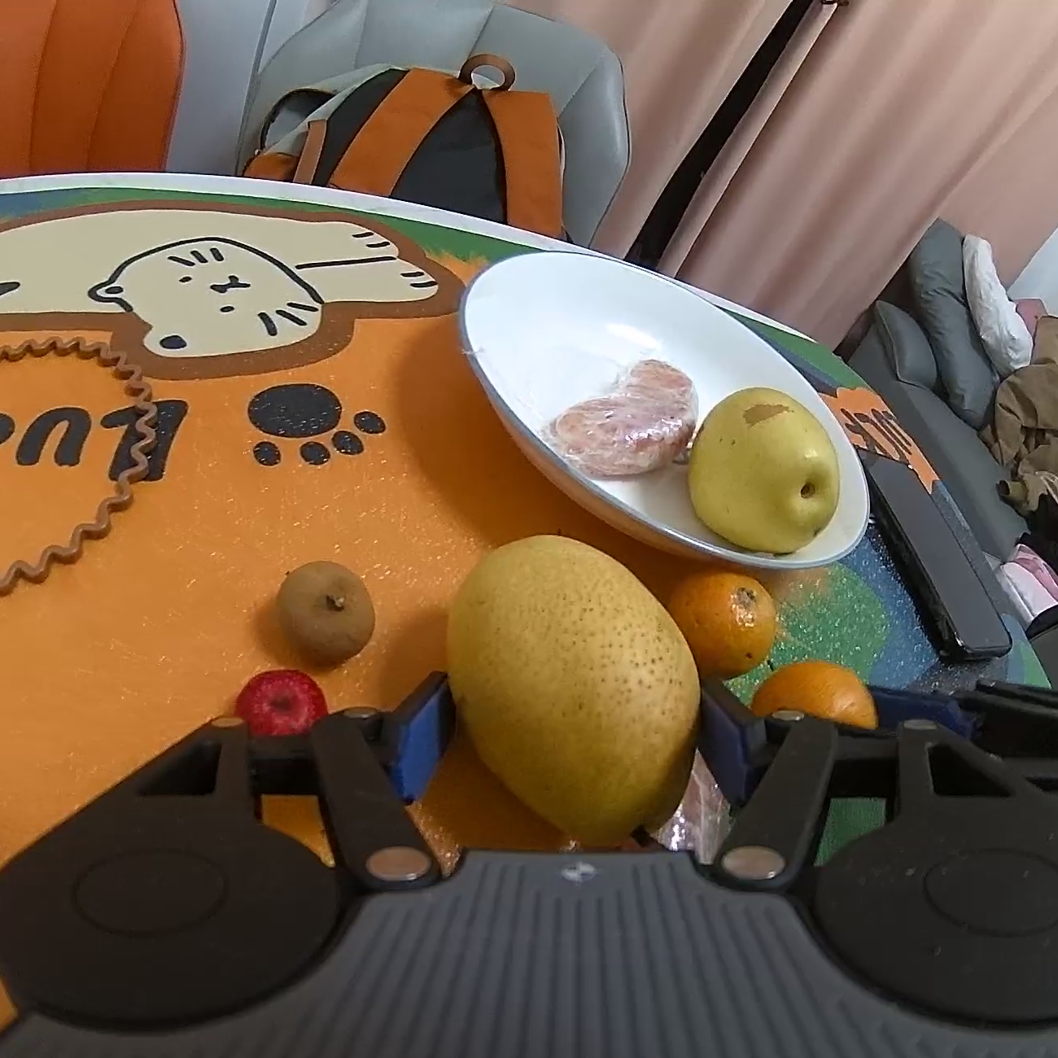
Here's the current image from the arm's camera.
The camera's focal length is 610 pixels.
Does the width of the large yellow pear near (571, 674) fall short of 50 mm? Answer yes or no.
No
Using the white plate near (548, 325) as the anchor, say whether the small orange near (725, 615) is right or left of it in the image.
right
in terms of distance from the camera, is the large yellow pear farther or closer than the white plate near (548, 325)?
closer
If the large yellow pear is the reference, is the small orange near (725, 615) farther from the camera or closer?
farther
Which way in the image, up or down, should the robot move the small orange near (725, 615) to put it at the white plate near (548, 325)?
up
